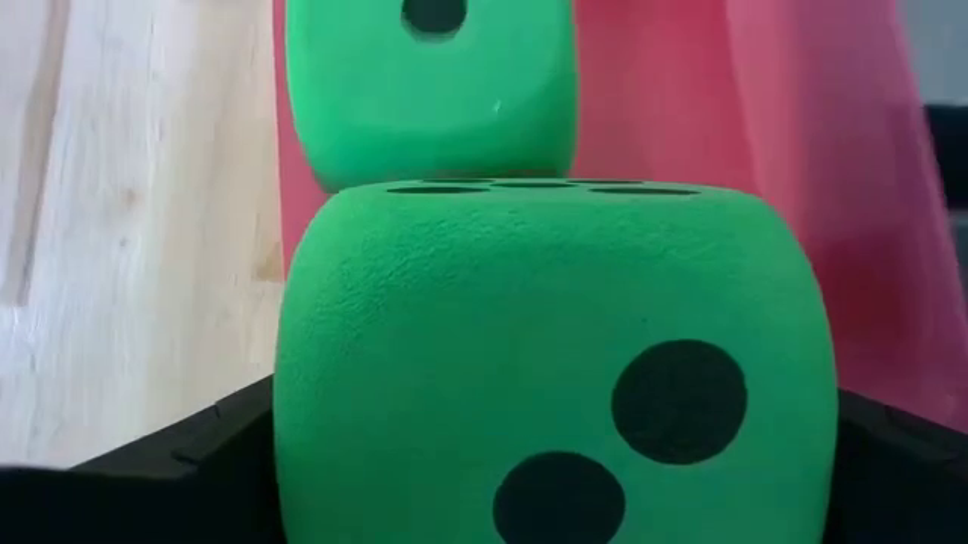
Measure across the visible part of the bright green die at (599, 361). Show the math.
True size ≈ 7.2 cm
Edge pixels: (279, 361), (831, 361)
Apparent size = 831 - 279 = 552 px
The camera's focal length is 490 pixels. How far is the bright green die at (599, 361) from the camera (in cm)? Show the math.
Distance from the camera = focal length · true size / apparent size = 490 · 7.2 / 552 = 6.4 cm
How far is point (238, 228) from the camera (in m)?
0.198
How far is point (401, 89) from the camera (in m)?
0.122
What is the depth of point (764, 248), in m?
0.062
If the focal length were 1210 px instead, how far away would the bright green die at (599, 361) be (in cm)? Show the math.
Distance from the camera = focal length · true size / apparent size = 1210 · 7.2 / 552 = 15.8 cm
